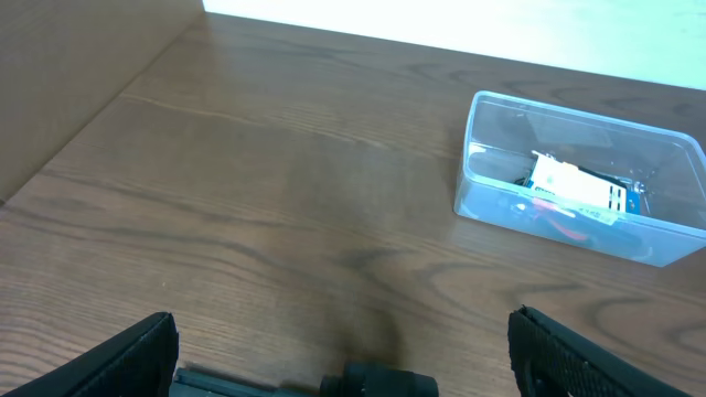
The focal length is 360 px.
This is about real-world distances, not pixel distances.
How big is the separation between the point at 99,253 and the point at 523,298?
0.548m

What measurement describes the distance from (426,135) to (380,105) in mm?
110

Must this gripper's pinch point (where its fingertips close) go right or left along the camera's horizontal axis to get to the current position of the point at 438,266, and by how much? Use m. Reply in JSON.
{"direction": "right", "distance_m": 0.110}

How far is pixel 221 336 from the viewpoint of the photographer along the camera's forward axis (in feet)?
1.333

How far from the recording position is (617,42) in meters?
0.705

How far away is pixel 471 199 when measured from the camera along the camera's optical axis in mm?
478

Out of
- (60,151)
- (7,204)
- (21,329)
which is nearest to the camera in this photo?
(21,329)

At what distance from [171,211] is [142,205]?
44mm

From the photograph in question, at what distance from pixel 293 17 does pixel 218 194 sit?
0.509 m

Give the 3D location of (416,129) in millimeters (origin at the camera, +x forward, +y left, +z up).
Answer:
(630, -107, 122)

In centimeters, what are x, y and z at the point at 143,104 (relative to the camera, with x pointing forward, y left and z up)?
(64.4, 38.3, 17.2)

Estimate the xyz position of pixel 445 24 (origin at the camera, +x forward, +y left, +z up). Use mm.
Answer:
(754, -190, 369)

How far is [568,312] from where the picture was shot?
438mm

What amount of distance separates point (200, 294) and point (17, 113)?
381 mm

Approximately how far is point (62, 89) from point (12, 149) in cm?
11.7

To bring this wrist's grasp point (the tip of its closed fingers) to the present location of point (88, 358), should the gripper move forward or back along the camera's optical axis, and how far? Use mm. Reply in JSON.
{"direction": "back", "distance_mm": 29}

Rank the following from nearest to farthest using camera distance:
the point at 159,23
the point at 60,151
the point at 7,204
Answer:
1. the point at 7,204
2. the point at 60,151
3. the point at 159,23

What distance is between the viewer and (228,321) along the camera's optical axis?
1.368 feet

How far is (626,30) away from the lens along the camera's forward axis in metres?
0.685

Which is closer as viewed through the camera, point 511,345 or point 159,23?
point 511,345

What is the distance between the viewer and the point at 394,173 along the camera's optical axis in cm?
56.5

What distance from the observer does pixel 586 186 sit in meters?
0.523

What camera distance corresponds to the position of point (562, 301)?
44.6 centimetres

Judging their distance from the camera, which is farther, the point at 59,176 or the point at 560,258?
the point at 59,176

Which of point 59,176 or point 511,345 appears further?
point 59,176

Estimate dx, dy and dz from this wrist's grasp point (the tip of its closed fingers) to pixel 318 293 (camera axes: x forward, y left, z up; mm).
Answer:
(346, 45, -83)

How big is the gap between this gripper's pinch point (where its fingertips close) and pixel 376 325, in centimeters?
34.6
